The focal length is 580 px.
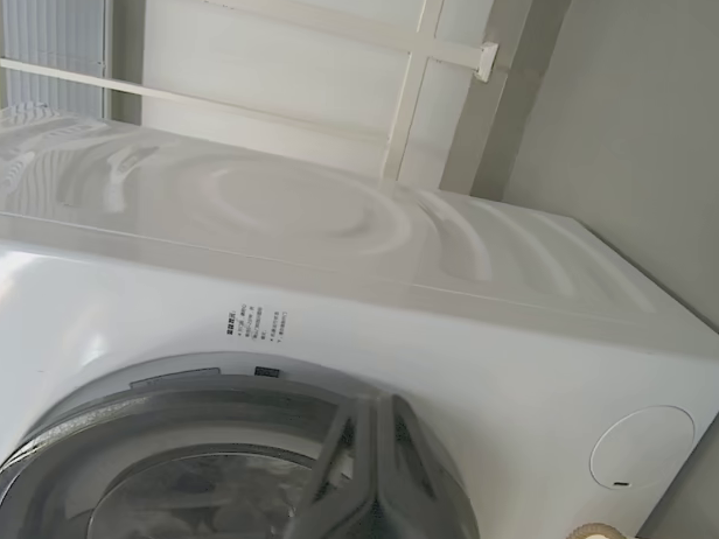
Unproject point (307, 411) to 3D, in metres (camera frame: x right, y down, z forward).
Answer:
(-0.038, 0.103, 0.407)

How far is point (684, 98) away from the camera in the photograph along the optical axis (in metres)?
0.695

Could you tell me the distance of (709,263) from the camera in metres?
0.600

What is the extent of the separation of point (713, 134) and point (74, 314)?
66.0cm

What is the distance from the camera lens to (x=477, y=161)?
1.148 meters

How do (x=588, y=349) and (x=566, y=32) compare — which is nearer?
(x=588, y=349)

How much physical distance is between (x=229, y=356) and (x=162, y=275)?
0.075m

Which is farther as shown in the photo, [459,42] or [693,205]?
[459,42]

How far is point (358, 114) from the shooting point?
3.921 feet

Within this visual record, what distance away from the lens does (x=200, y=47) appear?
1.126 metres

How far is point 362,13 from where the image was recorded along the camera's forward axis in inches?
44.10

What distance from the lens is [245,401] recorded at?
0.395m

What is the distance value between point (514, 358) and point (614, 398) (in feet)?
0.343

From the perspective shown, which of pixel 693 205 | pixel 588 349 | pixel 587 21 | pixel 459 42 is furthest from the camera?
pixel 459 42

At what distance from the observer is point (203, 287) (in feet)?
1.311

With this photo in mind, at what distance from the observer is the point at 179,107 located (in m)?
1.155

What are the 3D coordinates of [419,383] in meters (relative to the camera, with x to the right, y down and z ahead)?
(0.047, 0.090, 0.444)

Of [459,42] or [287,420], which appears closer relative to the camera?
[287,420]

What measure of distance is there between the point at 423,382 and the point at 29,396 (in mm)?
300

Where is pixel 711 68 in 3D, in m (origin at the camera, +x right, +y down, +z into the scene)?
(0.395, -0.226, 0.657)

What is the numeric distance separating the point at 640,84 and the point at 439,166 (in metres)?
0.534

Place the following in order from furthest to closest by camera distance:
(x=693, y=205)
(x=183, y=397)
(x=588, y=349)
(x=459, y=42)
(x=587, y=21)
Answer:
(x=459, y=42) → (x=587, y=21) → (x=693, y=205) → (x=588, y=349) → (x=183, y=397)

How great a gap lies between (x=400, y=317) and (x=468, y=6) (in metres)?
0.946
